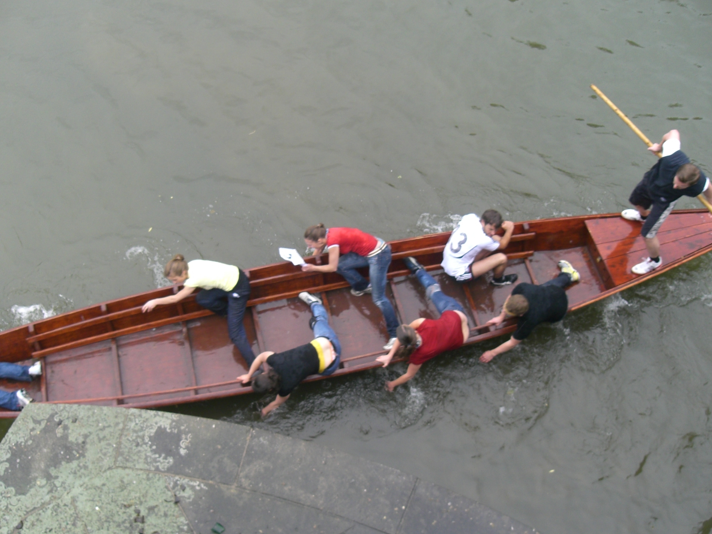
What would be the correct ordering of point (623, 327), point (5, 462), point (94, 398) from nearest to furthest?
1. point (5, 462)
2. point (94, 398)
3. point (623, 327)

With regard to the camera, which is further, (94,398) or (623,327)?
(623,327)

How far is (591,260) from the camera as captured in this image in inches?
334

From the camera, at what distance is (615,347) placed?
27.0 feet

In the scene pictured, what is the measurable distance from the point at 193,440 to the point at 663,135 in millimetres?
10339

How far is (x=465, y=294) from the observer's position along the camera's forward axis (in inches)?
320

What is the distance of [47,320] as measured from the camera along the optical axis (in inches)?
284

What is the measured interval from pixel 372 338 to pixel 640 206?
4.88 m

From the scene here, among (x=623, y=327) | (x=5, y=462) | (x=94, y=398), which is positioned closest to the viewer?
(x=5, y=462)

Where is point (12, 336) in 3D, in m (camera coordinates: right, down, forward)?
(-4.71, 0.95, 7.08)

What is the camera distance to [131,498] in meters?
5.69

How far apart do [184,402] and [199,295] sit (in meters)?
1.45

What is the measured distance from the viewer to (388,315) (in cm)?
742

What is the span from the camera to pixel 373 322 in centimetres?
781

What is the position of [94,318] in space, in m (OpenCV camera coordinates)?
(-3.69, 0.72, 7.29)

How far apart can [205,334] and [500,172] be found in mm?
6213

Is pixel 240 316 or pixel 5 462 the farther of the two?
pixel 240 316

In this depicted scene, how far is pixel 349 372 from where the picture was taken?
7.13 m

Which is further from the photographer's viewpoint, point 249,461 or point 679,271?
point 679,271

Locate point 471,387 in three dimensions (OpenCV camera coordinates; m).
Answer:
(1.76, 1.84, 7.89)

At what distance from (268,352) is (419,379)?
2451 millimetres

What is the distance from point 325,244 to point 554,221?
3.78 metres

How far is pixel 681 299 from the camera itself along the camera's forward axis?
867cm
